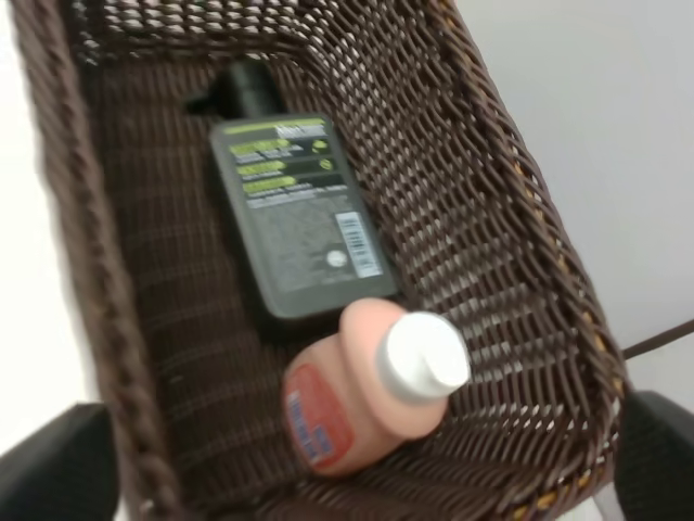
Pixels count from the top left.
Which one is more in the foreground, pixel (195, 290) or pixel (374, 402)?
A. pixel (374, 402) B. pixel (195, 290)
A. pixel (374, 402)
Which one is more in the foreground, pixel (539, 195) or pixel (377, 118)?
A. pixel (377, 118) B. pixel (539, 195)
B. pixel (539, 195)
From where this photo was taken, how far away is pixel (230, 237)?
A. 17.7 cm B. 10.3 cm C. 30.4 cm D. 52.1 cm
C. 30.4 cm
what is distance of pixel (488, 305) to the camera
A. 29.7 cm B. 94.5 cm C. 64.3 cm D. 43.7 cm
A. 29.7 cm
